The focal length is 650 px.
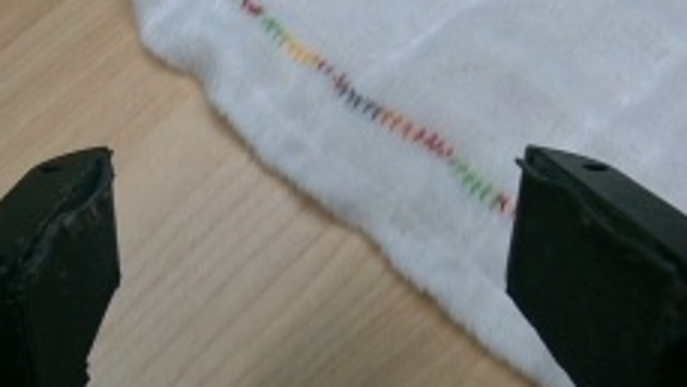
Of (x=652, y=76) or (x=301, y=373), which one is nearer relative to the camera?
(x=301, y=373)

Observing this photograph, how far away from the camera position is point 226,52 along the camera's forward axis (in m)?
0.178

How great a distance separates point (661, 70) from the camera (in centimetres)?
18.2

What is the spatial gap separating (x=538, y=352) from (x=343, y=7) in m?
0.106

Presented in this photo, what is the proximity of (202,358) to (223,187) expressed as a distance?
0.139 ft

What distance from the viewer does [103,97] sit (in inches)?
6.68

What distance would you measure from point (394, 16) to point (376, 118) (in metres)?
0.035

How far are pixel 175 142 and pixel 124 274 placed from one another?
37mm

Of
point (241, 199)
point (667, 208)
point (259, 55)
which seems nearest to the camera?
point (667, 208)

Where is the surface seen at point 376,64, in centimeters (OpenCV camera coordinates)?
(0.8, -3.5, 17.9)

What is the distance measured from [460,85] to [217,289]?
8.3 cm

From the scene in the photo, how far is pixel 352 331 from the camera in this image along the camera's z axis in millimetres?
143

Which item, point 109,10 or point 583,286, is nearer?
point 583,286

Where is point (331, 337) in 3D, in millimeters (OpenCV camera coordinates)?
(-3, 32, 142)

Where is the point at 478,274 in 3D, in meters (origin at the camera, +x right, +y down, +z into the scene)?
(0.030, 0.018, 0.151)

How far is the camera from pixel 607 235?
85 millimetres

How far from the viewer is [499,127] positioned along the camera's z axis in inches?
6.72

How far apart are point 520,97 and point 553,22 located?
0.094 ft

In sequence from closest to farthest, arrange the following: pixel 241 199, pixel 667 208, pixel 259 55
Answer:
pixel 667 208 < pixel 241 199 < pixel 259 55

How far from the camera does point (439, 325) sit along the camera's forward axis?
14.5 centimetres

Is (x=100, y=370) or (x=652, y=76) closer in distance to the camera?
(x=100, y=370)

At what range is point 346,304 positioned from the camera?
14.6 centimetres

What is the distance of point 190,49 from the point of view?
178mm
